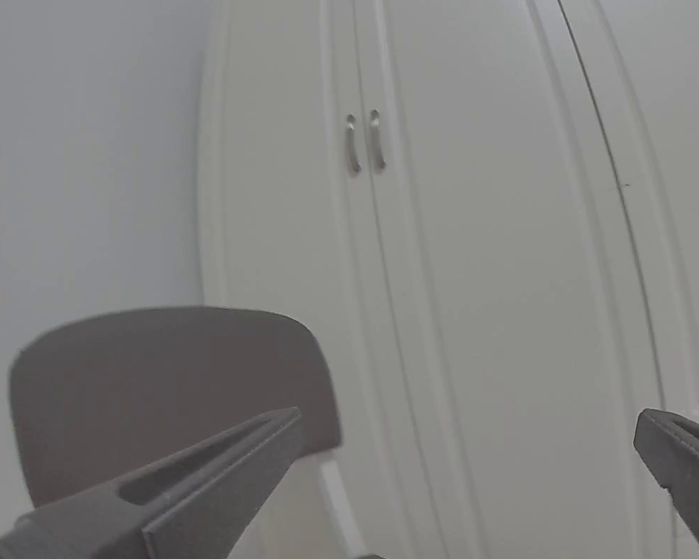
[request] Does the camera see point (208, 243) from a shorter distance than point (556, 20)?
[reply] Nope.
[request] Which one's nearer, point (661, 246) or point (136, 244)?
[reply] point (661, 246)
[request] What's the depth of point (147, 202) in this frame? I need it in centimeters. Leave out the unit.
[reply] 90.4
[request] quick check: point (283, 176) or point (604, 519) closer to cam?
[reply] point (604, 519)
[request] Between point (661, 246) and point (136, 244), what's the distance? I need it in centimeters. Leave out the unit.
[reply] 107.5
